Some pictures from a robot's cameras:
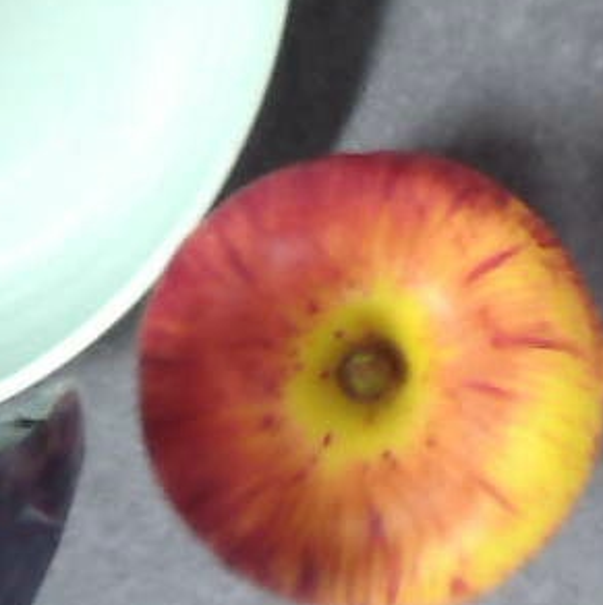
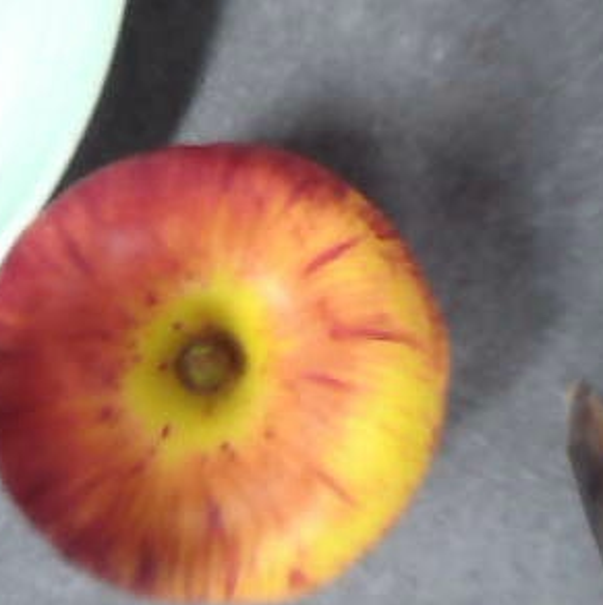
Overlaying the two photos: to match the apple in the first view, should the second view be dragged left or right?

right

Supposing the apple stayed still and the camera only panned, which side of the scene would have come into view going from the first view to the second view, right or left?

right

